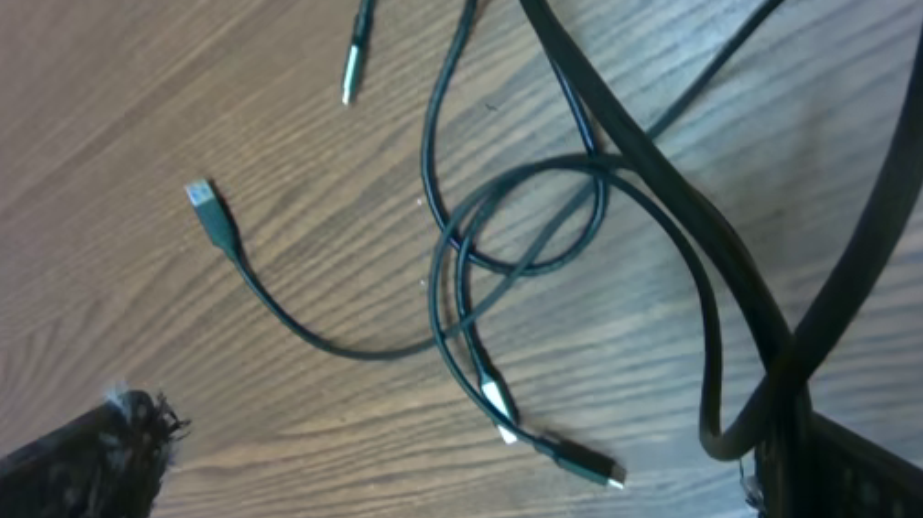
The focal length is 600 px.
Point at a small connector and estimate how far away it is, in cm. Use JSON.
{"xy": [213, 215], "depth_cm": 33.4}
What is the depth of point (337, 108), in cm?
30.0
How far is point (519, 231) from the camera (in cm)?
26.8
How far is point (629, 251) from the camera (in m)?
0.250
